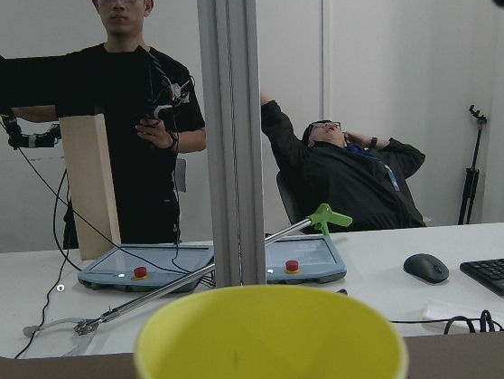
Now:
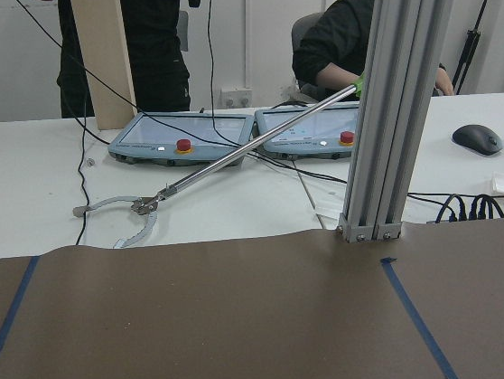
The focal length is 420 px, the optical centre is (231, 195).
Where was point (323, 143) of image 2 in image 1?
[270, 271]
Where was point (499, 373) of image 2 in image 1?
out of view
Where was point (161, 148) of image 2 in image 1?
[121, 275]
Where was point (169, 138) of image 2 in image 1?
[132, 267]
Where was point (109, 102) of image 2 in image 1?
[90, 237]
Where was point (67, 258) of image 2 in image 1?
out of view
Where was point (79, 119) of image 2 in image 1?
[63, 251]
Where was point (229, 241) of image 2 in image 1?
[118, 354]
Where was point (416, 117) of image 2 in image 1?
[254, 240]
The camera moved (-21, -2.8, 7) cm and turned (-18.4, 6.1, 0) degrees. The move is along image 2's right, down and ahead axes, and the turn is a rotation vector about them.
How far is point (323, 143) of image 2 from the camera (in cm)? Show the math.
In image 1: (270, 271)
Lens distortion: small
Without the rotation = (270, 271) rotated by (18.4, -6.1, 0) degrees = (225, 135)
Disparity in x = 225 − 323 = -98 px
Pixels from centre = 225 − 231 = -6 px
Depth = (focal length × move right − pixels from centre × move ahead) / disparity = (420 × (-21) − (-6) × 7) / (-98) = (-8820 − (-42)) / (-98) = -8778 / (-98) = 89.6 cm
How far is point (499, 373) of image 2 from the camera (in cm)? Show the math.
In image 1: out of view, so can't triangulate
Depth ≈ 35.6 cm
